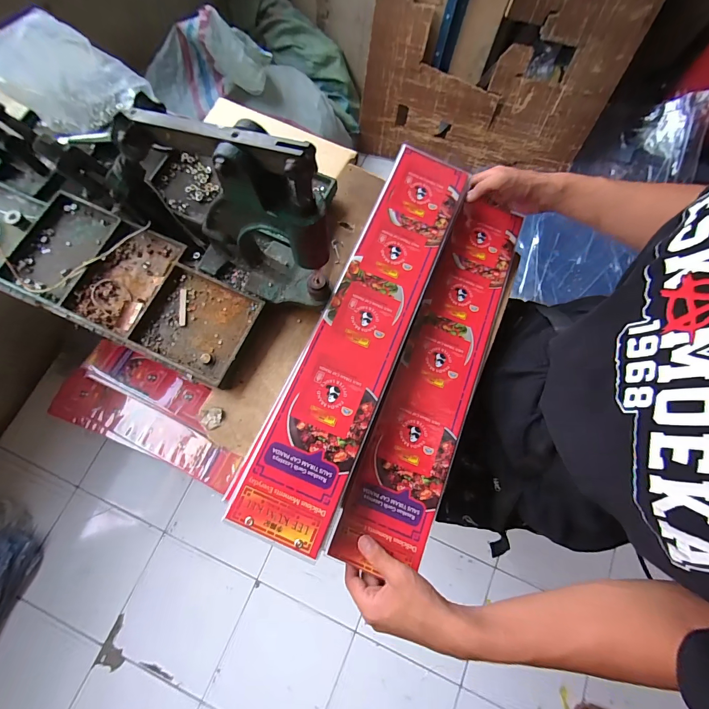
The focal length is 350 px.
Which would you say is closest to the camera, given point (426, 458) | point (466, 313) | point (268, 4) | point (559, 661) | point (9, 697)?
point (559, 661)

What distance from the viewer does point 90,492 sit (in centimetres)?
112.7

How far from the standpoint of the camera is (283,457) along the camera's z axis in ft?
1.336

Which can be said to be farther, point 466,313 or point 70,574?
point 70,574

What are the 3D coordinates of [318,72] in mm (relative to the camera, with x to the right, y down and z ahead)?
(-143, -1095, 1366)

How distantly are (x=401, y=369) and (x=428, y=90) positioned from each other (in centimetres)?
130.4

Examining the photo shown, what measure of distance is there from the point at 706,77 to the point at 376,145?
1219 mm

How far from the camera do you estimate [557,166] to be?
141.6 centimetres

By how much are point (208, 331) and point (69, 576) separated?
3.786ft

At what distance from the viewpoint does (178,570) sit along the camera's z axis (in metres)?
1.051

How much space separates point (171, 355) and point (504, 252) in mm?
527

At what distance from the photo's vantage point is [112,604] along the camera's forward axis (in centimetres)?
104.0

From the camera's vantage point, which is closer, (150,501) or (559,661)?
(559,661)

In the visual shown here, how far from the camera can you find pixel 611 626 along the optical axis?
0.328 m

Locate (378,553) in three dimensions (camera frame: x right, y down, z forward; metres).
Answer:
(0.028, 0.230, 0.404)

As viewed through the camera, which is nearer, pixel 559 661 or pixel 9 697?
pixel 559 661

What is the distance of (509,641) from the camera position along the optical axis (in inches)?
13.24

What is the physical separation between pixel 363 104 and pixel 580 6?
2.379 ft

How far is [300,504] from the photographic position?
0.393 metres

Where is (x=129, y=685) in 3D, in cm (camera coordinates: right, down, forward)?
(-64.6, 94.9, 98.5)

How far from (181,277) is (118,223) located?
0.129 metres

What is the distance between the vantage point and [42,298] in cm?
47.7

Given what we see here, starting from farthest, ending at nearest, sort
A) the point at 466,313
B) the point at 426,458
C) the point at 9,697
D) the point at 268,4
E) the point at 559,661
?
1. the point at 268,4
2. the point at 9,697
3. the point at 466,313
4. the point at 426,458
5. the point at 559,661
